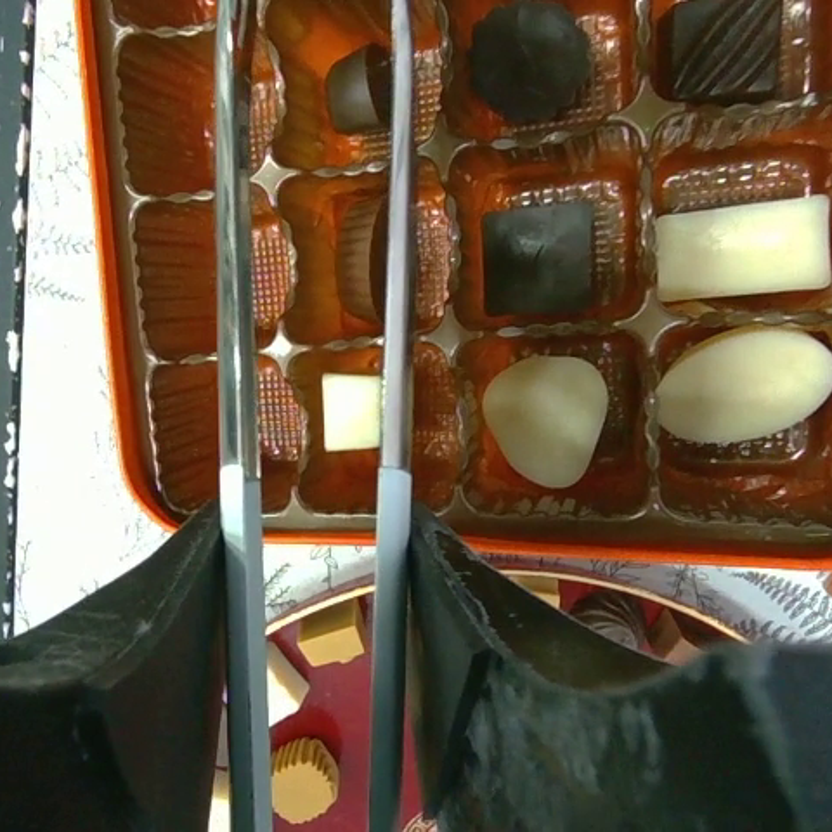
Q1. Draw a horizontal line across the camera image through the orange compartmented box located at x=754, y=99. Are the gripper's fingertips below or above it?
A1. The gripper's fingertips appear below the orange compartmented box located at x=754, y=99 in the camera image.

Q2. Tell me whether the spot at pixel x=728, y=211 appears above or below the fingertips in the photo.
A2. In the photo, the spot at pixel x=728, y=211 is above the fingertips.

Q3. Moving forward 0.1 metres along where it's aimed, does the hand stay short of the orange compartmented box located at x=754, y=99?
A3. No

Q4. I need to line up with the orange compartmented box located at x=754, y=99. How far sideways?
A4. Best guess: 0.100 metres to the right.

